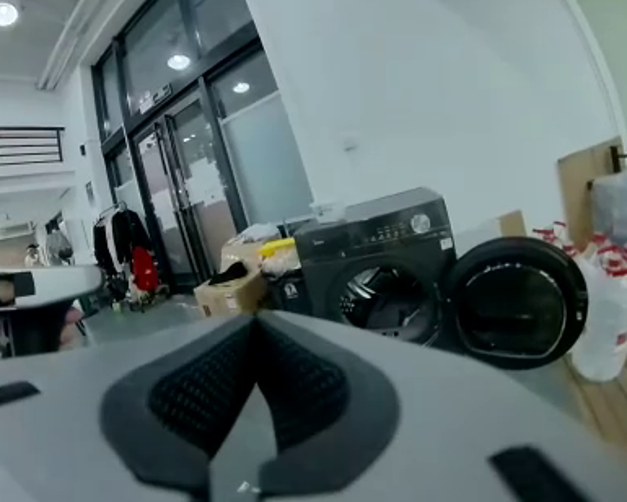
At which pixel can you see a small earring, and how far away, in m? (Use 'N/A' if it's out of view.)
N/A
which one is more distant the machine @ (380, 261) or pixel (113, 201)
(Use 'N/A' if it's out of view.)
pixel (113, 201)
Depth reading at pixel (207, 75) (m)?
2.02 m
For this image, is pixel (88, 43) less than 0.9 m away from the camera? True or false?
false
